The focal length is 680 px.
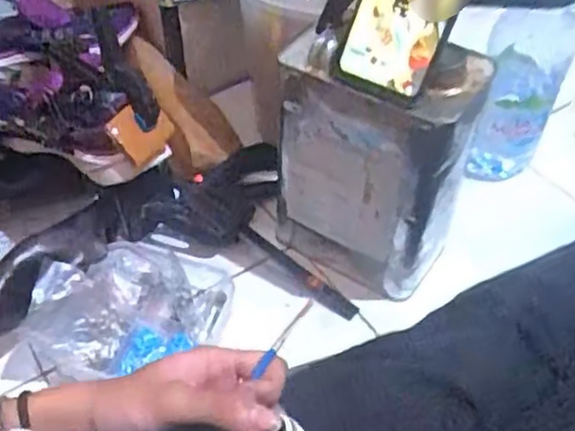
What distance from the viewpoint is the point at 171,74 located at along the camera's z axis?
842 millimetres

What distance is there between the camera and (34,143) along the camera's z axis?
0.673 meters

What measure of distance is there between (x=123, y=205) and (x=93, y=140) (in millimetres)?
108

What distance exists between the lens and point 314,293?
2.293ft

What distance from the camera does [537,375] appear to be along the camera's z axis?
0.501m

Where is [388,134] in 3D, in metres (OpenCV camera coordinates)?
(0.082, -0.067, 0.577)

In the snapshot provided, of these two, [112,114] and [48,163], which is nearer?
[112,114]

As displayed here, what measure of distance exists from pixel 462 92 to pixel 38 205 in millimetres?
458

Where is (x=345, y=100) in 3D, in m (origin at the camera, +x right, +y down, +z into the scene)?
(0.047, -0.098, 0.588)

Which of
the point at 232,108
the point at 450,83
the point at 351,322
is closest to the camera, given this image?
the point at 450,83

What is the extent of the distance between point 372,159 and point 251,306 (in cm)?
21.3

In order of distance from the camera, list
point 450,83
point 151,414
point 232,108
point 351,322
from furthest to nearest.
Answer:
point 232,108 → point 351,322 → point 450,83 → point 151,414

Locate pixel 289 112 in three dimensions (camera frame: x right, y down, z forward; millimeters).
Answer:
(0, -94, 629)

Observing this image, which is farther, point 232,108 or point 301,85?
point 232,108

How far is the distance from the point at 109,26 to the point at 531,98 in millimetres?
515

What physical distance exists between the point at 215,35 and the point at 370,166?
0.379 metres

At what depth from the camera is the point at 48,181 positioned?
2.366 ft

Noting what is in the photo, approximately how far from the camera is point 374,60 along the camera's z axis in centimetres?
56.8

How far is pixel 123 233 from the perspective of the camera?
72.3cm

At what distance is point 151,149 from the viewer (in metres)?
0.642

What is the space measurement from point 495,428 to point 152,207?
0.424 m

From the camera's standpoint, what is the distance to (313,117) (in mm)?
615

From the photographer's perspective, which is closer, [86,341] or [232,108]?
[86,341]
